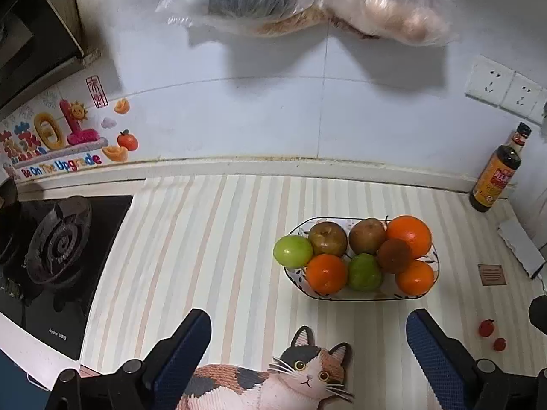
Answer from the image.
width of the green apple seen at x=292, y=252	0.060 m.
the green apple seen at x=292, y=252 camera depth	0.388 m.
